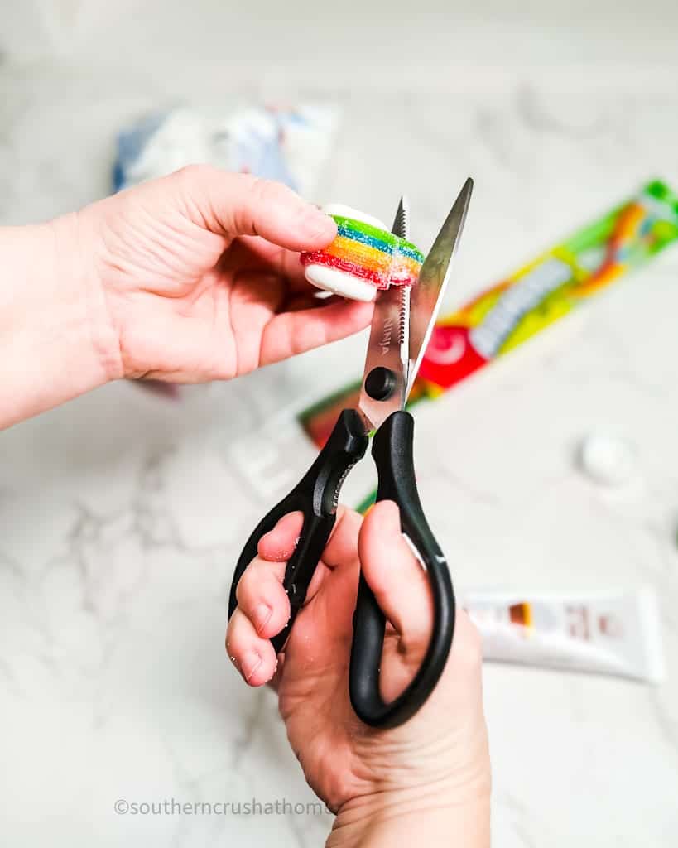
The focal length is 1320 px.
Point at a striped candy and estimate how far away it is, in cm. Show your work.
Position in the image: (368, 254)
Edge pixels: (301, 253), (420, 267)
Size in the image = √((420 - 301)² + (267 - 253)²) = 120 px
Physical size ≈ 4.9 cm
Distance = focal length × physical size / size in the image = 1320 × 4.9 / 120 = 53.9 cm
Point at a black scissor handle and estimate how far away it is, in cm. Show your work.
Position in the image: (367, 604)
Edge pixels: (395, 726), (407, 413)
Size in the image = √((407 - 395)² + (726 - 413)²) = 313 px
Physical size ≈ 11.5 cm
Distance = focal length × physical size / size in the image = 1320 × 11.5 / 313 = 48.5 cm
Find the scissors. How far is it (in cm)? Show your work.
Position in the image: (394, 479)
Edge pixels: (356, 712), (402, 199)
Size in the image = √((402 - 356)² + (712 - 199)²) = 515 px
Physical size ≈ 20.4 cm
Distance = focal length × physical size / size in the image = 1320 × 20.4 / 515 = 52.3 cm
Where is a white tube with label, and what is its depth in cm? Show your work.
Position in the image: (571, 631)
Edge pixels: (471, 617), (659, 641)
Size in the image = √((659 - 471)² + (641 - 617)²) = 190 px
Physical size ≈ 9.0 cm
Distance = focal length × physical size / size in the image = 1320 × 9.0 / 190 = 62.5 cm
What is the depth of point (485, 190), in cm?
78.2
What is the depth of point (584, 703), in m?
0.64
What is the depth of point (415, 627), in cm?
47.4
